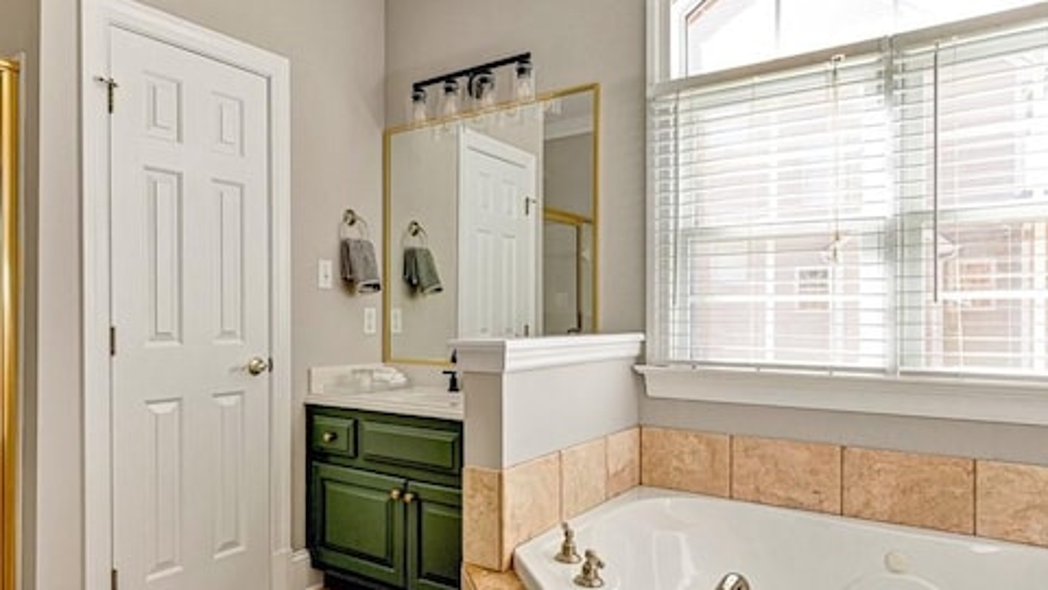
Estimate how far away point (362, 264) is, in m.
2.959
